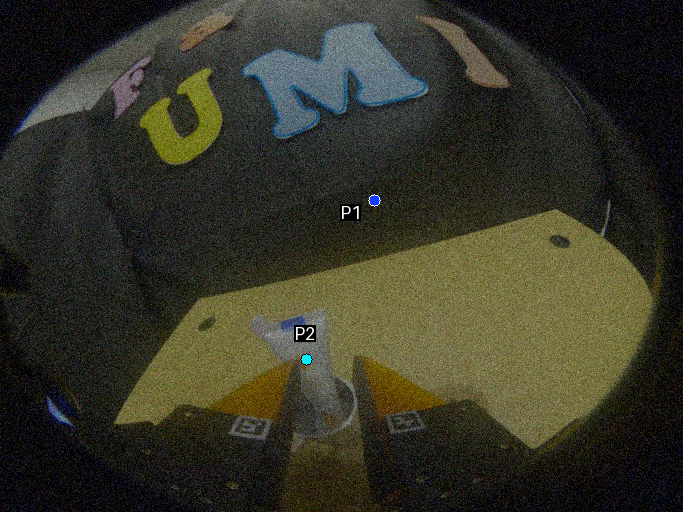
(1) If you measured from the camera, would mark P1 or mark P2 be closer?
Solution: mark P2
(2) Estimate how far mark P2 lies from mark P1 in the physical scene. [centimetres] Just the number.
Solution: 43.1
